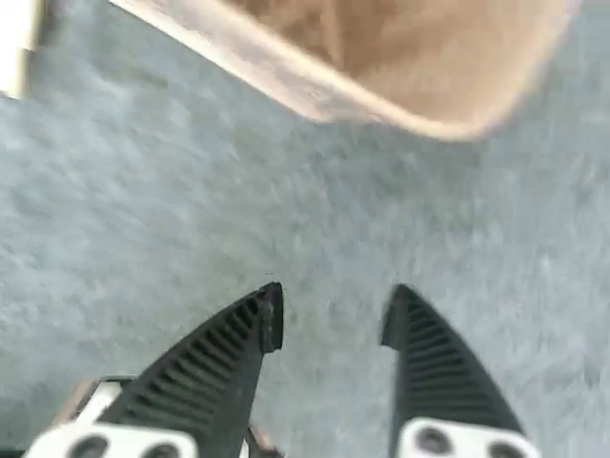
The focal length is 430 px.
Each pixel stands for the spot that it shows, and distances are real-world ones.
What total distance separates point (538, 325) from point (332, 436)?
149mm

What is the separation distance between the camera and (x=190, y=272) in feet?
0.797

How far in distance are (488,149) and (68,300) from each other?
251mm

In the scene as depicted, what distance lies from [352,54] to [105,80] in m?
0.127

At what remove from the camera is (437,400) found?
0.280ft

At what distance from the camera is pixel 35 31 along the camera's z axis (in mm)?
211

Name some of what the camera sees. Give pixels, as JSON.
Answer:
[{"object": "basket", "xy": [381, 57]}]

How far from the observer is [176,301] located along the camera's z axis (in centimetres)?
24.5

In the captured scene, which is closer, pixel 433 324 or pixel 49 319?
pixel 433 324

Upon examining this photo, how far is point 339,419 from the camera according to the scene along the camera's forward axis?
272 millimetres

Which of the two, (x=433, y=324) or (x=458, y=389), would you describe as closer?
(x=458, y=389)

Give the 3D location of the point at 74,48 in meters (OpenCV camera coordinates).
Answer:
(-0.119, -0.090, 0.214)

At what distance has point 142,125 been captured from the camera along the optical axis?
0.224m

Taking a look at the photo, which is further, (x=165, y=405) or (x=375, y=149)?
(x=375, y=149)

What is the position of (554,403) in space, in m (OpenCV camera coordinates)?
(0.161, 0.116, 0.288)

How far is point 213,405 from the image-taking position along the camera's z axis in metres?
0.085

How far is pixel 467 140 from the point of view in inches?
9.65

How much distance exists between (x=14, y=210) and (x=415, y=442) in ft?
0.781
